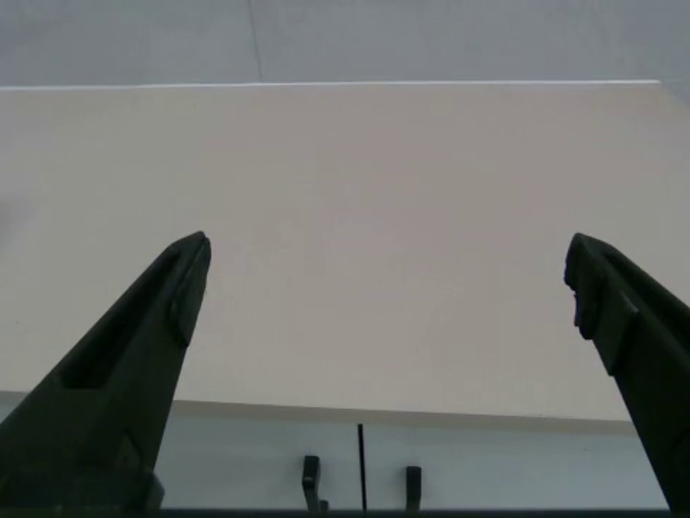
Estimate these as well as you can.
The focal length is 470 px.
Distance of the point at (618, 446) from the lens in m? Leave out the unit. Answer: 0.317
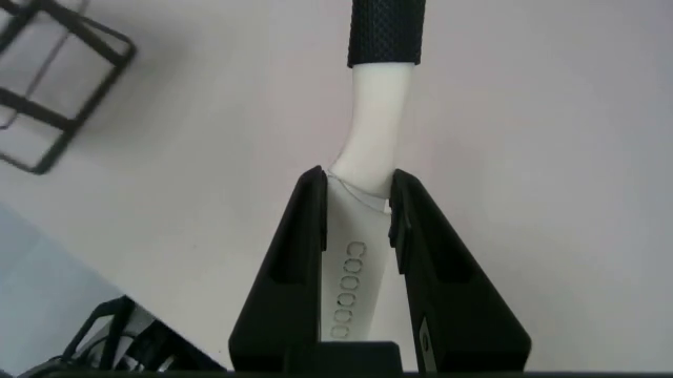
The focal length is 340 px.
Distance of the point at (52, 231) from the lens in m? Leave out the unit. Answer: 0.326
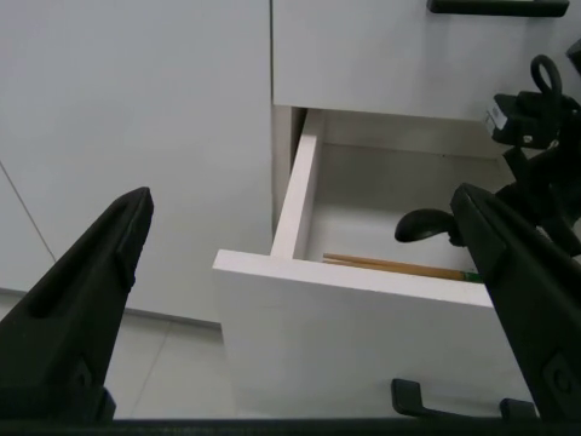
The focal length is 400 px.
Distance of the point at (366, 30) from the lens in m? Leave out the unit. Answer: 0.345
